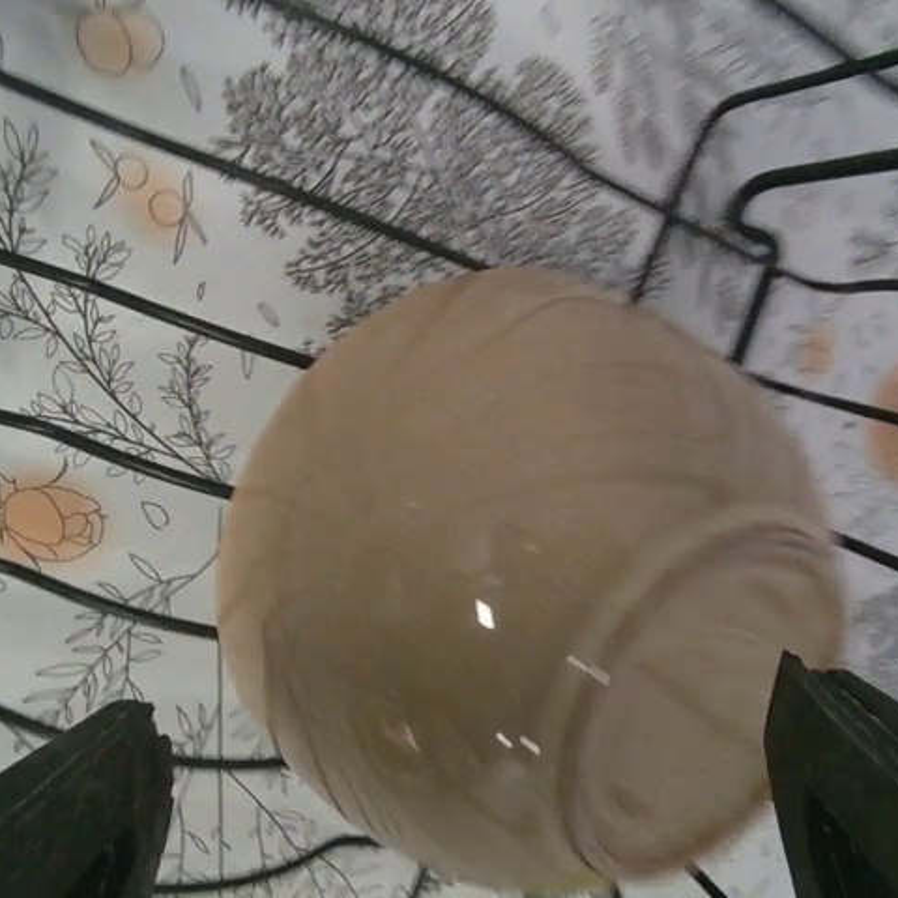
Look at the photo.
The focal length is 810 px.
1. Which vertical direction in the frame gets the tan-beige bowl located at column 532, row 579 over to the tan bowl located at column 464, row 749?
down
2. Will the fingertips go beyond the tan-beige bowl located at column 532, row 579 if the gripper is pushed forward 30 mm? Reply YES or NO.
YES
